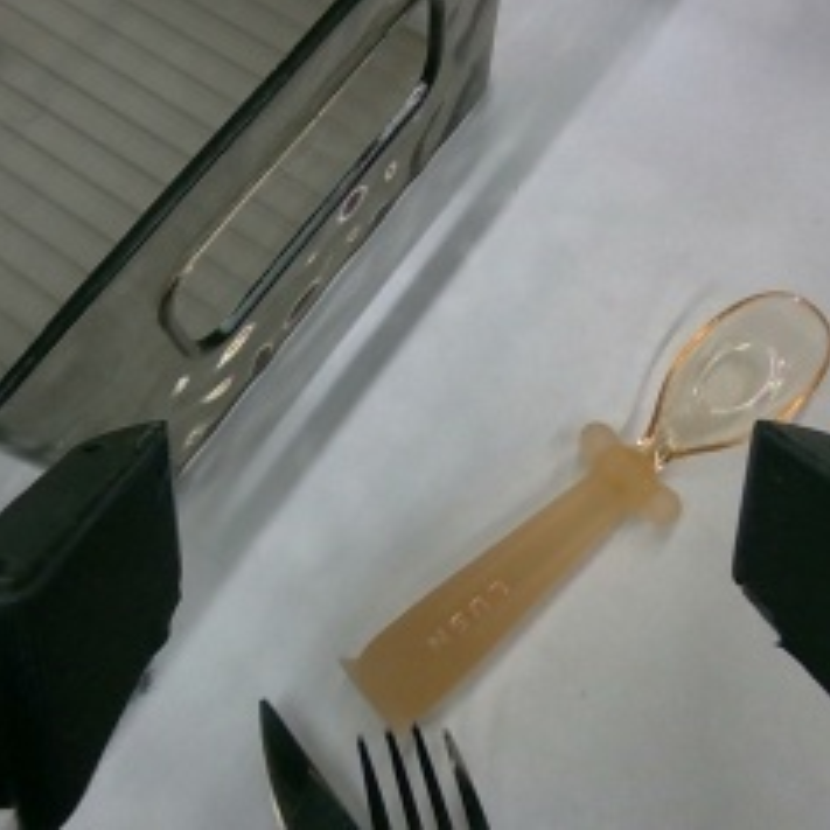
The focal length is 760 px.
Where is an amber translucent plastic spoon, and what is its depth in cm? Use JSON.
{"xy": [747, 369], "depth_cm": 18.2}
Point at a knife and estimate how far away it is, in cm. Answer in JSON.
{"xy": [292, 786], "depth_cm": 15.1}
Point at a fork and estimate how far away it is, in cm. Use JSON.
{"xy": [432, 782], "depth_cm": 15.8}
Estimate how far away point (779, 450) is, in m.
0.087
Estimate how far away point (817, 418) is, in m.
0.178
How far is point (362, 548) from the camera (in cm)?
17.3
